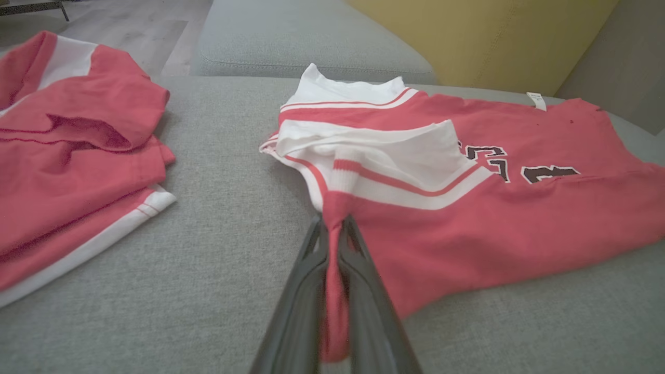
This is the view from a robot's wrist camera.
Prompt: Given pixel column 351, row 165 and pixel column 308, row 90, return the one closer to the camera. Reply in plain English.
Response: It looks like pixel column 351, row 165 is nearer.

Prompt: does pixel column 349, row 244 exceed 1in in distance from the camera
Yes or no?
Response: Yes

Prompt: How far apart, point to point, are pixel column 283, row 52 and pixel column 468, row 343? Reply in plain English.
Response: 21.5in

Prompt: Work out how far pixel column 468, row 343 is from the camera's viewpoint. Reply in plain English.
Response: Maybe 5.1in.

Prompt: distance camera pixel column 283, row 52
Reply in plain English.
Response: I'd say 19.6in.

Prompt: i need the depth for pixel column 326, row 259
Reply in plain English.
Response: It's about 3.2in away.

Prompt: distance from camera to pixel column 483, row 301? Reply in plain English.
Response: The depth is 5.7in.

